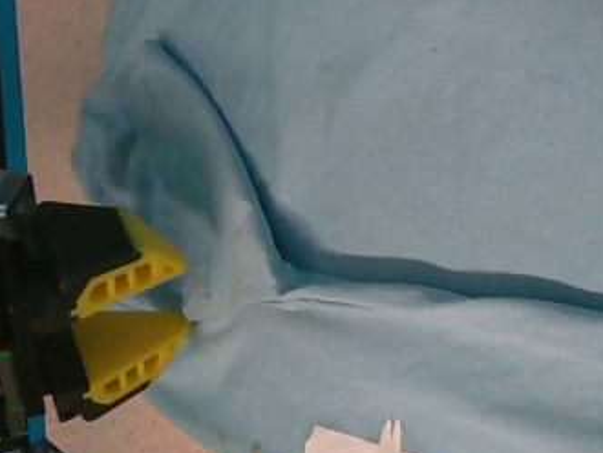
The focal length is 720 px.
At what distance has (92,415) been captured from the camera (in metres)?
0.37

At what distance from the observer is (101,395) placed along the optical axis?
1.180 feet

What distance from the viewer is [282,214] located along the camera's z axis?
0.36 meters

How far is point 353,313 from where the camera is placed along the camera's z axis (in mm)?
316

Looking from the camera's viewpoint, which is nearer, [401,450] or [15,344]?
[401,450]

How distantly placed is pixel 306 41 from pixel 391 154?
7.7 centimetres

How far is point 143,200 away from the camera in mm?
453

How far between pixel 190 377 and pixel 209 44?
19.2cm

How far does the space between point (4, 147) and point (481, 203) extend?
0.60 meters

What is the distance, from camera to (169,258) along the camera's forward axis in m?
0.36

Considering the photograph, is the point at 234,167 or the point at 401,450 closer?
the point at 401,450

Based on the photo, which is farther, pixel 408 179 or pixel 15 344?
pixel 15 344

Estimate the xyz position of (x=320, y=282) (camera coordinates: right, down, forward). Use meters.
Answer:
(0.009, 0.026, 0.327)

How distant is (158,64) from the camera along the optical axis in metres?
0.44

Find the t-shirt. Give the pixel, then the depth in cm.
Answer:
(591, 139), 21.8 cm

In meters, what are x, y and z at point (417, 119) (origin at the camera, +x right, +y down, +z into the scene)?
(0.045, -0.041, 0.280)

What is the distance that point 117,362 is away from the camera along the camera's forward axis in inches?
14.29

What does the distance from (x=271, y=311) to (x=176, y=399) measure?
12.8cm
